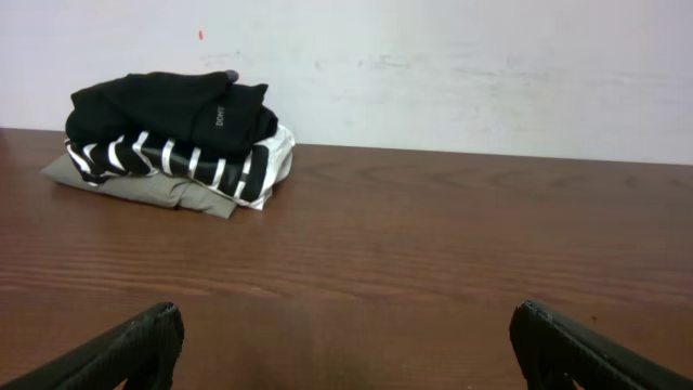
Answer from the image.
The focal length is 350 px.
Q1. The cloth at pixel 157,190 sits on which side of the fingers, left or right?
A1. Left, that's it.

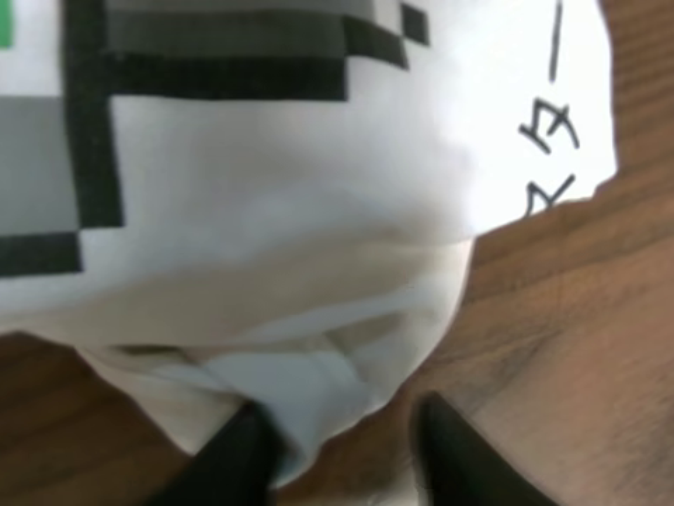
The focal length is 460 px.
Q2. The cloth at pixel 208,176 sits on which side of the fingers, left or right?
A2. Left, that's it.

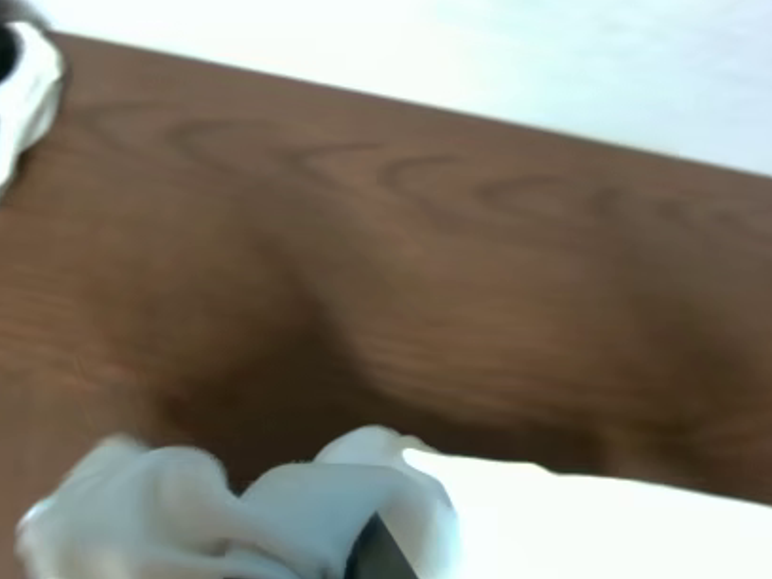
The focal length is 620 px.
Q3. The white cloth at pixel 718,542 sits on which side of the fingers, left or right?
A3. Right, that's it.

